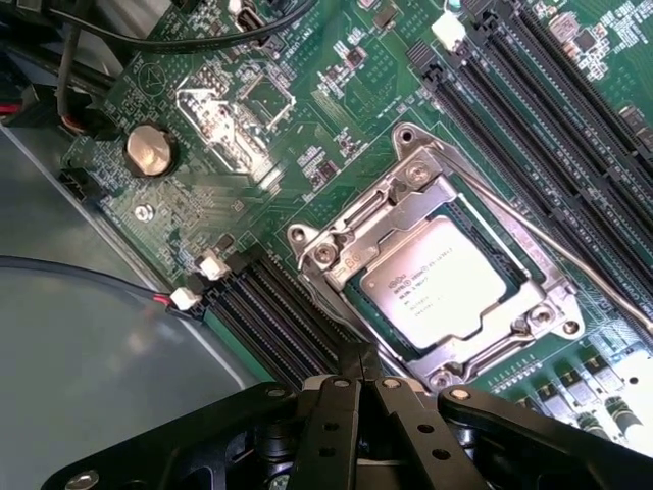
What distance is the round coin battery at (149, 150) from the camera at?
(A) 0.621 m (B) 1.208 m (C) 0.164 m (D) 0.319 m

(C)

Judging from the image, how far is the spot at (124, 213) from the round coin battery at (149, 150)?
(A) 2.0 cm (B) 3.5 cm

(B)

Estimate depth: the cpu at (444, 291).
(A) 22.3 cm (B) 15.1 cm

(B)

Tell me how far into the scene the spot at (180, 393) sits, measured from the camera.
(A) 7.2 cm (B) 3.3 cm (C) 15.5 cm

(C)

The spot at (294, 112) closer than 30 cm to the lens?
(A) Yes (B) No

(A)

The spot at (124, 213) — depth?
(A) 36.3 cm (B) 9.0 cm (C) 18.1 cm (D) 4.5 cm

(C)

